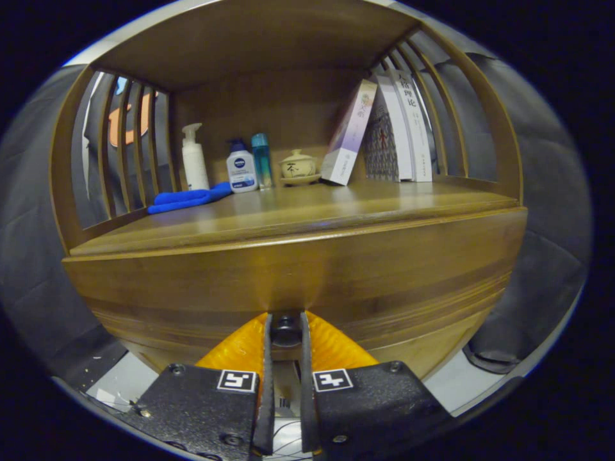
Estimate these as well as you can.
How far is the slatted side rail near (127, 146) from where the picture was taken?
The slatted side rail near (127, 146) sits about 9.2 inches away.
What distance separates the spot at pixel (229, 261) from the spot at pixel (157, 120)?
Looks like 19.7 inches.
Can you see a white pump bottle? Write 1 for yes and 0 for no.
1
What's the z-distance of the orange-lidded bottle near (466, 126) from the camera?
This photo doesn't show any orange-lidded bottle.
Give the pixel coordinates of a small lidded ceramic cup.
(298, 164)
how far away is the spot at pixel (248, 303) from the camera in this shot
5.2 inches or so.
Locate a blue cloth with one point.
(189, 198)
